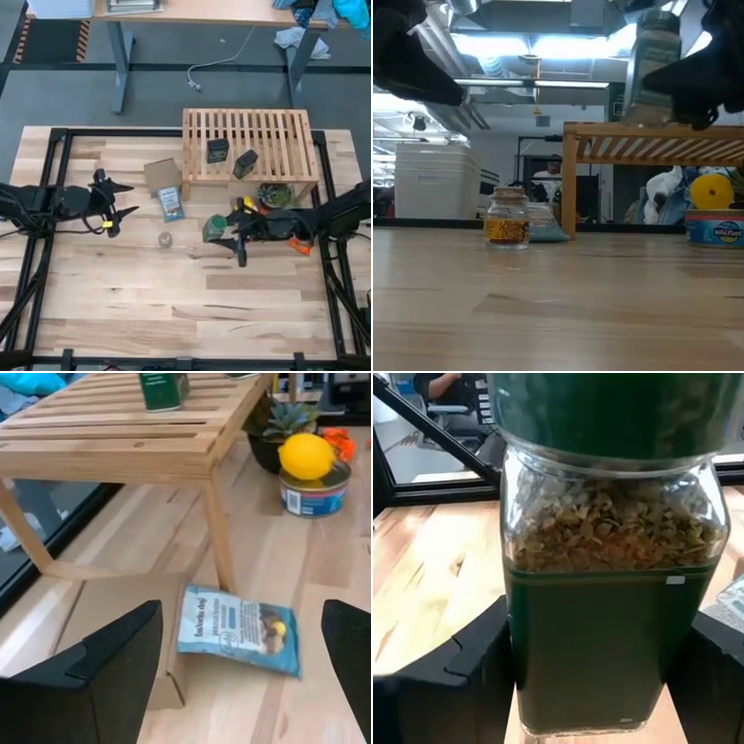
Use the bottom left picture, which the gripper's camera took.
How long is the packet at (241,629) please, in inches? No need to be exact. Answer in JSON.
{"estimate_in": 4}

